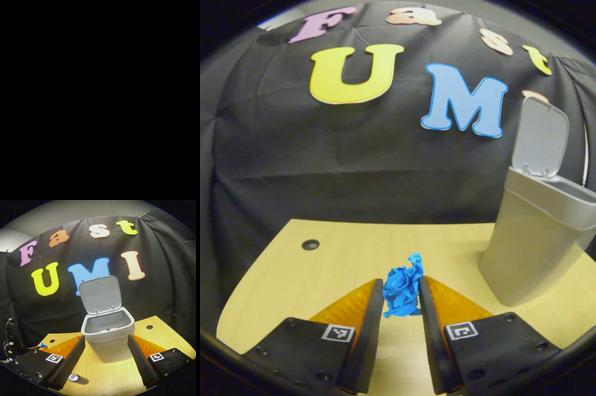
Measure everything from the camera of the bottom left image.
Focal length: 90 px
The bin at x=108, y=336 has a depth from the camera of 27 centimetres.
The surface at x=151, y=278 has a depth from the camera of 68 centimetres.
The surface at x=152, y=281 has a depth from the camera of 68 centimetres.
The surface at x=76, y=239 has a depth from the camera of 64 centimetres.
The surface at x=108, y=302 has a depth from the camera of 43 centimetres.
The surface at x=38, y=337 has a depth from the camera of 84 centimetres.
